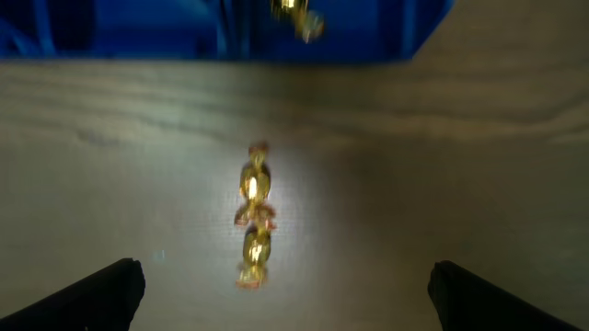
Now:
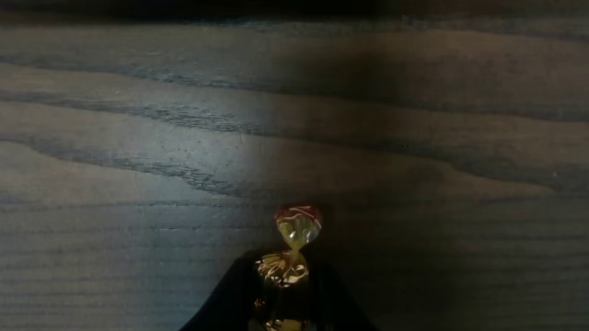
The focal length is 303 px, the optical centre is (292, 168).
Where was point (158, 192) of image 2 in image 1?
[198, 141]
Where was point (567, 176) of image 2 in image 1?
[378, 135]
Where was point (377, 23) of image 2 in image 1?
[296, 67]
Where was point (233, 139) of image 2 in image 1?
[232, 117]
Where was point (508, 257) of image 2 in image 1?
[353, 171]
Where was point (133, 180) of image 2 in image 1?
[187, 135]
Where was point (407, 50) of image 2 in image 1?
[309, 79]
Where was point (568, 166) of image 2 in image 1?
[378, 131]
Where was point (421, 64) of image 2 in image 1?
[315, 85]
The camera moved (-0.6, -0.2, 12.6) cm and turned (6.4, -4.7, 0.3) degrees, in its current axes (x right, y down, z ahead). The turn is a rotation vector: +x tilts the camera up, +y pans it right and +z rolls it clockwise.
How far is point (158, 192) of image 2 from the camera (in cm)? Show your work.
Match in image 1: (198, 141)
Lens distortion: small
Without the rotation = (198, 141) rotated by (-6.4, 4.7, -0.3) degrees = (225, 176)
Disparity in x = 225 - 158 = 67 px
Pixels from centre = 225 - 292 = -67 px
Depth = (focal length × move right - pixels from centre × move ahead) / disparity = (303 × (-0.6) - (-67) × 12.6) / 67 = (-181.8 - (-844.2)) / 67 = 662.4 / 67 = 9.9 cm
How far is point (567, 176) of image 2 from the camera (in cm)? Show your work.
Match in image 1: (378, 135)
Lens distortion: small
Without the rotation = (378, 135) rotated by (-6.4, 4.7, -0.3) degrees = (405, 168)
Disparity in x = 405 - 567 = -162 px
Pixels from centre = 405 - 292 = 113 px
Depth = (focal length × move right - pixels from centre × move ahead) / disparity = (303 × (-0.6) - 113 × 12.6) / (-162) = (-181.8 - 1423.8) / (-162) = -1605.6 / (-162) = 9.9 cm
